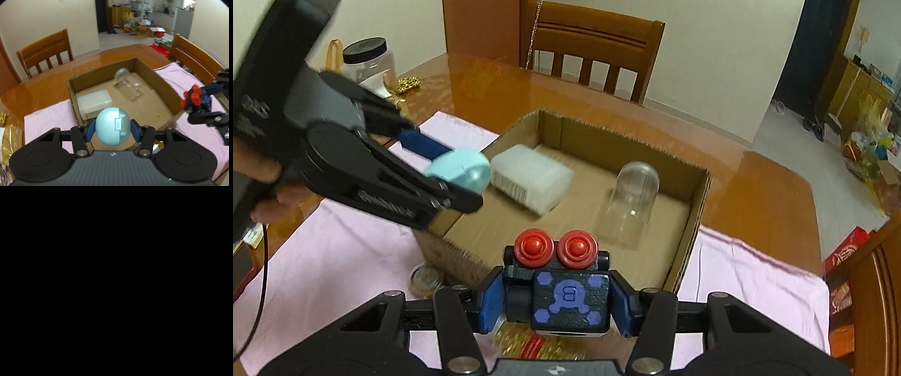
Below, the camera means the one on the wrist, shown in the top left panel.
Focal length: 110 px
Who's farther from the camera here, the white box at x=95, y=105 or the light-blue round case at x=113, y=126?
The white box.
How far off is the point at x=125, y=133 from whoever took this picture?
About 12.8 cm.
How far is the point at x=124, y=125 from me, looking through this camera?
About 13.1 cm.
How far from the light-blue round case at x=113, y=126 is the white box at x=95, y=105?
About 12.7 cm.
